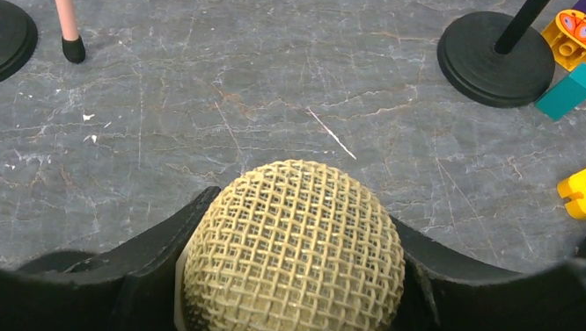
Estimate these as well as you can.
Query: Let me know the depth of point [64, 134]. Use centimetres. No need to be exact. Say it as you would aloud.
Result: thirty-five centimetres
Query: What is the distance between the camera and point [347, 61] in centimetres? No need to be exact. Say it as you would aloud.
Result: thirty-nine centimetres
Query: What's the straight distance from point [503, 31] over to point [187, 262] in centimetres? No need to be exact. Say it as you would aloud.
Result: forty-one centimetres
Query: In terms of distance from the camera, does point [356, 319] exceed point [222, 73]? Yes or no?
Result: no
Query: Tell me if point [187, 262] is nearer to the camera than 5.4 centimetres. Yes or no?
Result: no
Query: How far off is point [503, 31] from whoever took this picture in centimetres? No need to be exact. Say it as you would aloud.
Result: thirty-nine centimetres
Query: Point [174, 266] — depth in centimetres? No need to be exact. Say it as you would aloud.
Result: nine centimetres
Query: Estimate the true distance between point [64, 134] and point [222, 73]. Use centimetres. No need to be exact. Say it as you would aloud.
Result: sixteen centimetres
